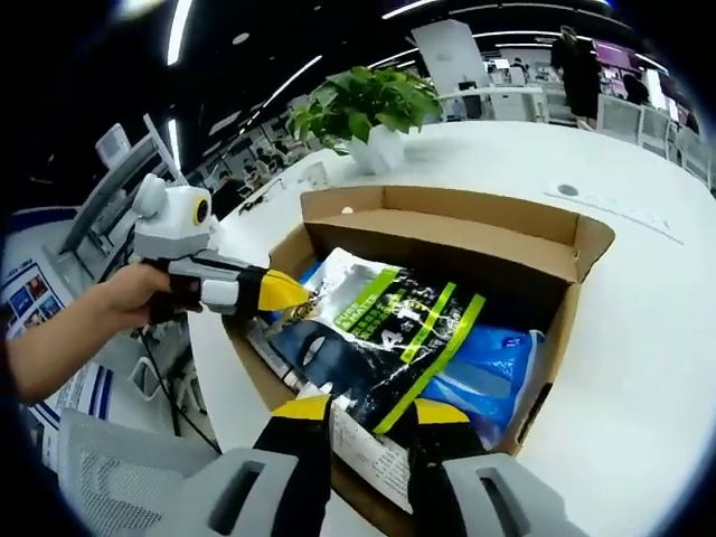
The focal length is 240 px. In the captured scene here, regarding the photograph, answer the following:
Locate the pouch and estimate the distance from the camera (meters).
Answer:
(386, 324), 0.159 meters

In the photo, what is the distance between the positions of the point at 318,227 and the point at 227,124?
6.51 meters

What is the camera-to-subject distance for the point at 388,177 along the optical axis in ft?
1.74

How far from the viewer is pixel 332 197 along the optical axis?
30.7 cm

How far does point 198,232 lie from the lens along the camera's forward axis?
17.3cm

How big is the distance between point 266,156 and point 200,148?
1.94 m

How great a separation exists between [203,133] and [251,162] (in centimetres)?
163.1

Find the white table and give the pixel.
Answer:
(660, 336)

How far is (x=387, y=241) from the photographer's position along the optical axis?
0.640 ft

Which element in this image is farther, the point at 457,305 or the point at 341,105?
the point at 341,105

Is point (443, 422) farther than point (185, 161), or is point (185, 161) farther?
point (185, 161)

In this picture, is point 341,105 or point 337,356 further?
point 341,105

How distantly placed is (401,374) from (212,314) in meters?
0.46

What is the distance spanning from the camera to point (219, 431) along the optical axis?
21.8 cm

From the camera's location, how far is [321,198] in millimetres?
296

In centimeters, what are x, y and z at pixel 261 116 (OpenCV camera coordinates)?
(-275.2, -436.6, 442.2)

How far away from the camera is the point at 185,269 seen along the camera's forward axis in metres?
0.15

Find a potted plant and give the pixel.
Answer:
(364, 106)

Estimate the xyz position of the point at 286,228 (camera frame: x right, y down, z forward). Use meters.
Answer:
(-0.205, -0.147, 0.556)

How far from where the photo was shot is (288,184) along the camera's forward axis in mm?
990

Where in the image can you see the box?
(582, 251)
